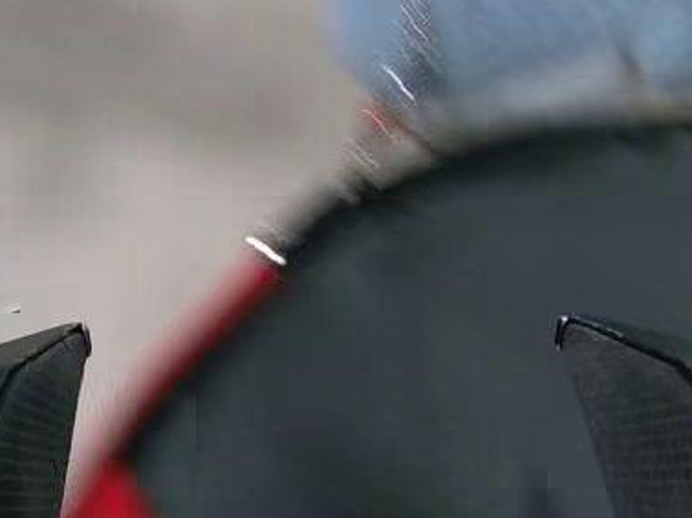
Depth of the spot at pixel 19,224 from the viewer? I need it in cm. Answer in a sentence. Along the camera's viewing axis, the spot at pixel 19,224 is 22.0 centimetres out.
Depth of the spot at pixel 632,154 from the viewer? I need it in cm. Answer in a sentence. Along the camera's viewing axis, the spot at pixel 632,154 is 19.7 centimetres out.
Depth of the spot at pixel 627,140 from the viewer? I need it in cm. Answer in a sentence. Along the camera's viewing axis, the spot at pixel 627,140 is 19.9 centimetres out.
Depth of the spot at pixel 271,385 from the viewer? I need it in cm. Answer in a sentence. Along the camera's viewing axis, the spot at pixel 271,385 is 17.0 centimetres out.
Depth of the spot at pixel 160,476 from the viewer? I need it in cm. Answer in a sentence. Along the camera's viewing axis, the spot at pixel 160,476 is 15.8 centimetres out.
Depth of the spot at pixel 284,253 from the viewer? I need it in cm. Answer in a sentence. Along the camera's viewing axis, the spot at pixel 284,253 is 19.2 centimetres out.
